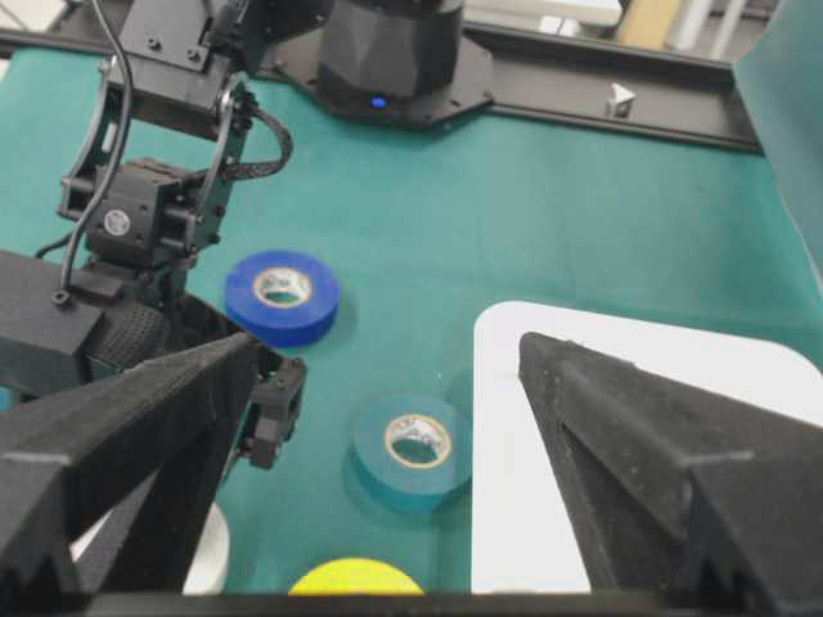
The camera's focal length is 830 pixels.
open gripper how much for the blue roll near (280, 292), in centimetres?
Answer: 6.8
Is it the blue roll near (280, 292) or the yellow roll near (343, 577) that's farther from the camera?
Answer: blue roll
